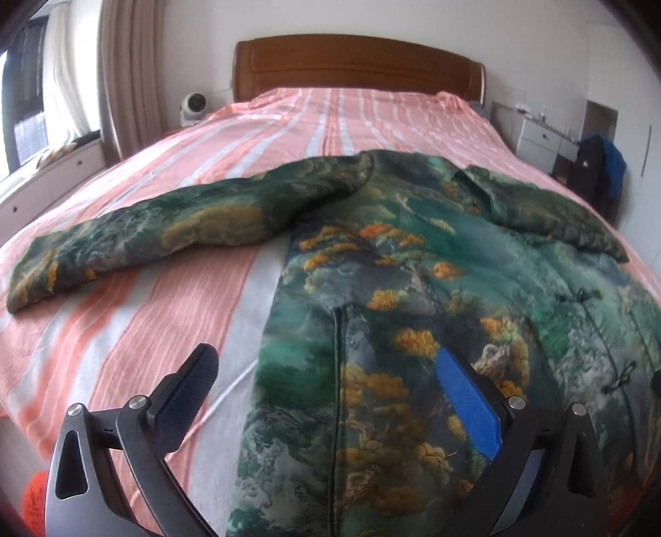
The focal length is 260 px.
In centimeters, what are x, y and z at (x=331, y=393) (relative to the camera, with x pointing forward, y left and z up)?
(10.1, 0.0, -5.2)

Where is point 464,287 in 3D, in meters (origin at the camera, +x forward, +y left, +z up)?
(0.162, -0.091, -0.013)

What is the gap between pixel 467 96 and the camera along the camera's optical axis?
1405 mm

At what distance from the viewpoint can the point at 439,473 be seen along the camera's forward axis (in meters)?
0.07

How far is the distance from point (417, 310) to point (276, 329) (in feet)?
0.26

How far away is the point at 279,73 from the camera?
1.41m

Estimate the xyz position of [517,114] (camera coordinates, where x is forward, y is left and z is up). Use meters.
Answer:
(1.245, -1.324, 1.090)

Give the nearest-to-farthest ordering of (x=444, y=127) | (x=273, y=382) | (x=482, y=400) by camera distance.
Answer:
(x=482, y=400), (x=273, y=382), (x=444, y=127)

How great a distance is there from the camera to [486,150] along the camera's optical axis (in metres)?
0.87

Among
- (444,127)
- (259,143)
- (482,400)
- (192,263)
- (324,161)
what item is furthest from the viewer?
(444,127)

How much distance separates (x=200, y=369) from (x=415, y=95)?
6.097 feet

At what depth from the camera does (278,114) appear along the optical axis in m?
1.04

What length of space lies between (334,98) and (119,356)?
5.148 ft

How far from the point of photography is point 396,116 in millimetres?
1184

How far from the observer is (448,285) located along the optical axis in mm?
162

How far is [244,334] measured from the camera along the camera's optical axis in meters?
0.15

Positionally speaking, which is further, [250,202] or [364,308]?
[250,202]

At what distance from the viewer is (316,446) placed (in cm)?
8.3

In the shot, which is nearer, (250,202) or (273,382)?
(273,382)

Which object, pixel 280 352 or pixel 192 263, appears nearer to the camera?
pixel 280 352

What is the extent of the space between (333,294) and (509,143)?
2.02 meters

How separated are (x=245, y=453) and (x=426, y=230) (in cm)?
21.3

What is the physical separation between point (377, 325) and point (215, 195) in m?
0.22
